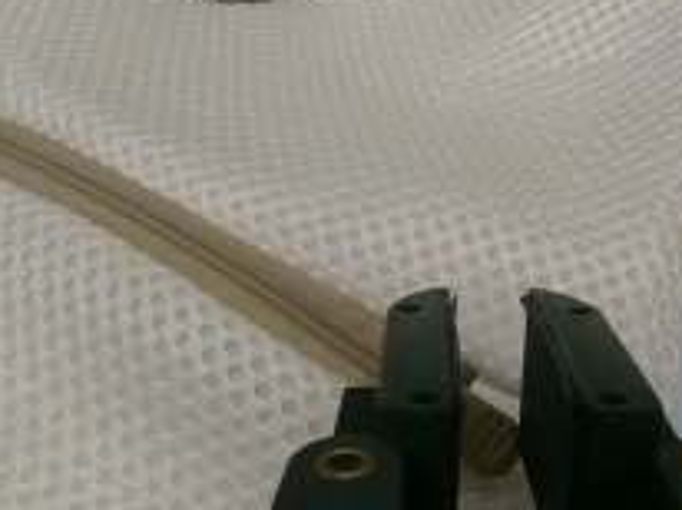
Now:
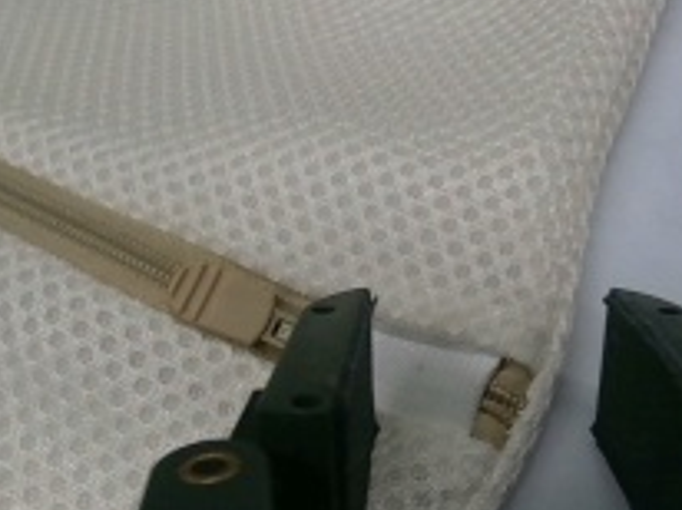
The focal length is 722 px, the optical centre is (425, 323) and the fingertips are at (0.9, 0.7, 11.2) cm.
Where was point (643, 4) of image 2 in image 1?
out of view
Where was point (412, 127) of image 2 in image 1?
[533, 201]
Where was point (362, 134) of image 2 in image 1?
[487, 200]
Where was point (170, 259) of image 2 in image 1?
[298, 293]
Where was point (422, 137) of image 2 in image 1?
[544, 212]
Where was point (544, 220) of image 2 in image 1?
[658, 303]
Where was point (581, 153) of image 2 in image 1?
out of view
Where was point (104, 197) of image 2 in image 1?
[235, 226]
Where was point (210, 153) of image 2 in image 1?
[341, 199]
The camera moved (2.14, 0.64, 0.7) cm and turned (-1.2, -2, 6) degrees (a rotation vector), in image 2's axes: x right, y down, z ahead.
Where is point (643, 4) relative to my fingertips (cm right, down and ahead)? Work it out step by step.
Same point in image 1: out of view, so can't triangulate
Estimated depth ≈ 14.6 cm
Right of the camera = (x - centre x) × depth / focal length = (643 - 425) × 14.6 / 722 = 4.4 cm
Down from the camera = (y - centre y) × depth / focal length = (4 - 323) × 14.6 / 722 = -6.5 cm
Offset = (right, down, depth) - fingertips = (4.4, -6.5, 14.6) - (0.9, 0.7, 11.2) = (3.5, -7.2, 3.4) cm
Is that point where the fingertips would close? no
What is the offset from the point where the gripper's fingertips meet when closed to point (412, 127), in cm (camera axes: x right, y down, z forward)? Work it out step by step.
Same point in image 1: (533, 201)
Lens distortion: small
Corrected for the turn = (533, 201) rotated by (1.2, 2, -6) degrees = (545, 173)
Parallax in x = 545 - 412 = 133 px
Pixels from centre = 545 - 425 = 120 px
Depth = (focal length × move right - pixels from centre × move ahead) / parallax = (722 × 2.14 - 120 × 0.7) / 133 = (1545.08 - 84) / 133 = 1461.08 / 133 = 11.0 cm
Right of the camera = (x - centre x) × depth / focal length = (412 - 425) × 11.0 / 722 = -0.2 cm
Down from the camera = (y - centre y) × depth / focal length = (127 - 323) × 11.0 / 722 = -3.0 cm
Offset = (right, down, depth) - fingertips = (-0.2, -3.0, 11.0) - (0.9, 0.7, 11.2) = (-1.1, -3.7, -0.2) cm
Is that point where the fingertips would close? no
